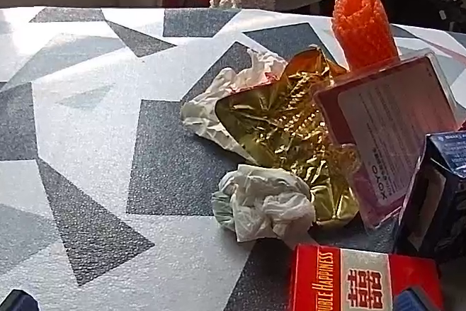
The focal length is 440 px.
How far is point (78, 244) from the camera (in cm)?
26.8
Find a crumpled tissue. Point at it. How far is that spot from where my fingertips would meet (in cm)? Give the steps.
Where the fingertips would meet: at (211, 279), depth ≈ 13.1 cm
Crumpled tissue: at (262, 202), depth ≈ 25.2 cm
Ahead = object depth − fingertip depth = 25.2 − 13.1 = 12.1 cm
Right of the fingertips ≈ 2.9 cm
Down from the fingertips ≈ -1.4 cm
Total distance = √(ahead² + right² + down²) = √(12.1² + 2.9² + (-1.4)²) = 12.5 cm
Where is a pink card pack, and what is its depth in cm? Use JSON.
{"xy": [393, 127], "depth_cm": 30.8}
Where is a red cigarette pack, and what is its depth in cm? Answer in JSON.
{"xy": [357, 297], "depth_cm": 21.6}
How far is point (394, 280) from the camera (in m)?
0.225
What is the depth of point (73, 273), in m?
0.250
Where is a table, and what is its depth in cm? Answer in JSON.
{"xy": [18, 191], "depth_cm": 30.1}
